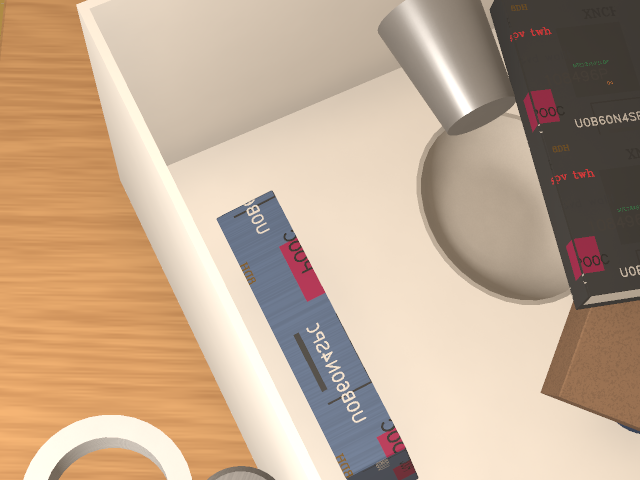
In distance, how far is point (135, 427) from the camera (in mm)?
949

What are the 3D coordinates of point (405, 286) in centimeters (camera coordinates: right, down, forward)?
(5.6, 3.0, 101.1)

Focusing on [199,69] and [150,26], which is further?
[199,69]

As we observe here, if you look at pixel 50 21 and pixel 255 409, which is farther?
pixel 50 21

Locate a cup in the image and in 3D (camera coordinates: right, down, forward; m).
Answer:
[450, 60], at (0.077, -0.105, 0.910)

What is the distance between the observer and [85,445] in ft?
3.12

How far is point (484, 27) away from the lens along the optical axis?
3.025 feet

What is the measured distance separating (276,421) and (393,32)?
0.28 metres

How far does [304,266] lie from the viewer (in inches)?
35.75

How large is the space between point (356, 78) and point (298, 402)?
0.23m

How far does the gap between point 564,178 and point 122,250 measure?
30.7 cm

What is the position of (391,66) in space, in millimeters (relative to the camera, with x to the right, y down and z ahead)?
(49, -120, 1067)

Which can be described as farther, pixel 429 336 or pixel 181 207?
pixel 429 336

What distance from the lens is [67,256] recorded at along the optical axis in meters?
1.02

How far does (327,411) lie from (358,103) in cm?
26.8

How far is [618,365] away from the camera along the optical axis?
906 mm

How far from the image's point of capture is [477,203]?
0.96 metres

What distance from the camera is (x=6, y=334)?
1.00 meters
